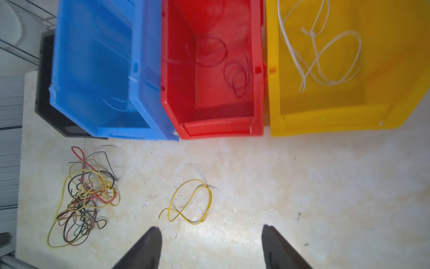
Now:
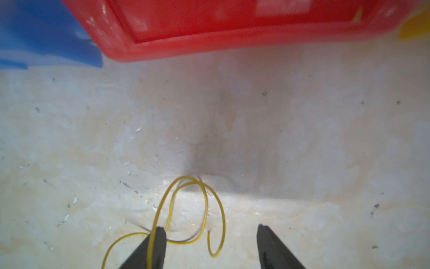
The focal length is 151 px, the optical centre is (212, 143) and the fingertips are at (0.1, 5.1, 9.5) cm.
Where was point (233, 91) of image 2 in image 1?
[223, 150]
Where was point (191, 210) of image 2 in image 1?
[202, 204]
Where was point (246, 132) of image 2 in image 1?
[229, 167]
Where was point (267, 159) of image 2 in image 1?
[238, 181]
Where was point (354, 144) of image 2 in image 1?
[279, 176]
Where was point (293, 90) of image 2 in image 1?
[247, 151]
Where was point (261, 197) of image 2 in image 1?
[236, 201]
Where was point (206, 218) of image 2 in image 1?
[208, 210]
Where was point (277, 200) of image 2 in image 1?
[245, 204]
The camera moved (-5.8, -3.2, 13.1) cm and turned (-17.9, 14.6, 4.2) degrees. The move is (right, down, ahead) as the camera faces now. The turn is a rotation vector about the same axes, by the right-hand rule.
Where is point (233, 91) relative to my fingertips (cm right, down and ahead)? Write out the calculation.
Same point in image 1: (223, 150)
Lens distortion: small
Without the rotation = (223, 150) rotated by (17.9, -14.6, -4.2) degrees = (182, 102)
Parallax in x = 182 − 233 = -51 px
Pixels from centre = 182 − 212 = -30 px
Depth = (focal length × move right − pixels from centre × move ahead) / parallax = (151 × (-5.8) − (-30) × 13.1) / (-51) = (-875.8 − (-393)) / (-51) = -482.8 / (-51) = 9.5 cm
Right of the camera ≈ 1.3 cm
Down from the camera ≈ -3.0 cm
Offset = (right, down, depth) − fingertips = (1.3, -3.0, 9.5) − (0.1, 5.1, 9.5) = (1.2, -8.1, 0.0) cm
Would closing now pinch that exact spot? no
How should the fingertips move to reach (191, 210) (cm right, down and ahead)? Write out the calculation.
Same point in image 1: (202, 204)
Lens distortion: small
Without the rotation = (202, 204) rotated by (17.9, -14.6, -4.2) degrees = (167, 157)
Parallax in y = 157 − 210 = -53 px
Pixels from centre = 157 − 143 = 14 px
Depth = (focal length × move down − pixels from centre × move ahead) / parallax = (151 × (-3.2) − 14 × 13.1) / (-53) = (-483.2 − 183.4) / (-53) = -666.6 / (-53) = 12.6 cm
Right of the camera ≈ -1.7 cm
Down from the camera ≈ 5.2 cm
Offset = (right, down, depth) − fingertips = (-1.7, 5.2, 12.6) − (0.1, 5.1, 9.5) = (-1.8, 0.1, 3.1) cm
Would closing now pinch that exact spot? no
